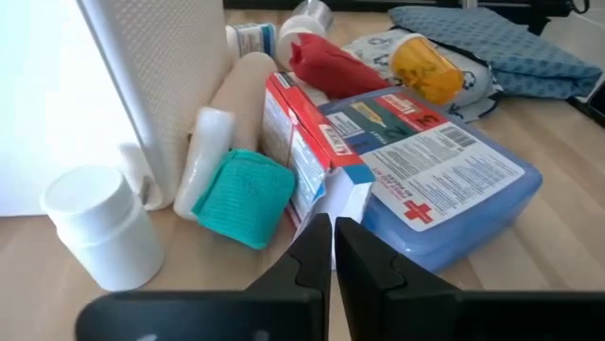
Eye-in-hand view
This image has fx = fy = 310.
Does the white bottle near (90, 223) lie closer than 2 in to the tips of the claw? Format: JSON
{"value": false}
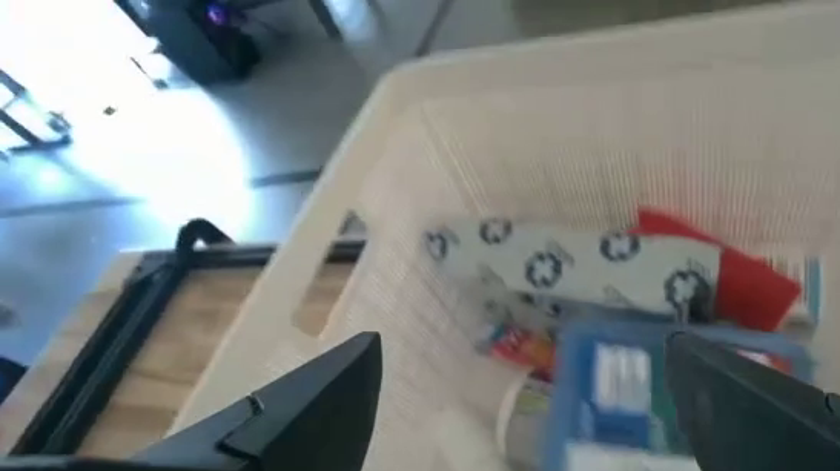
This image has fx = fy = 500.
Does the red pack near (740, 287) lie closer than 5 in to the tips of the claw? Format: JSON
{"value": false}
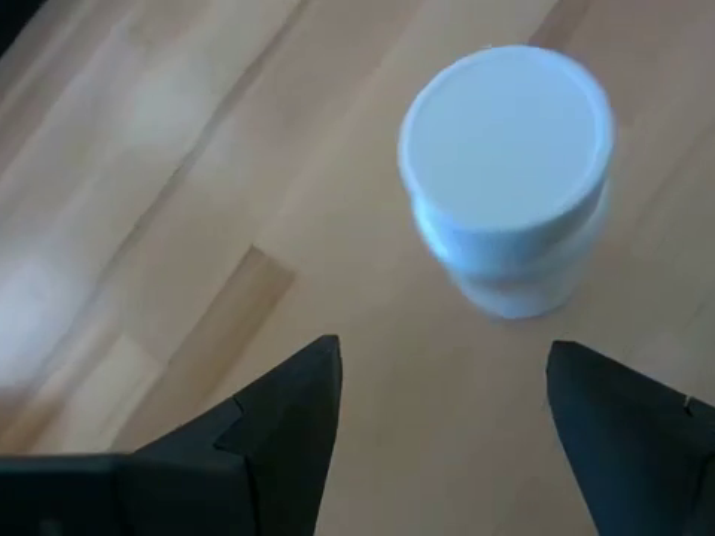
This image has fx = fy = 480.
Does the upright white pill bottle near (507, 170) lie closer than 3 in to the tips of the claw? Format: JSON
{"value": true}
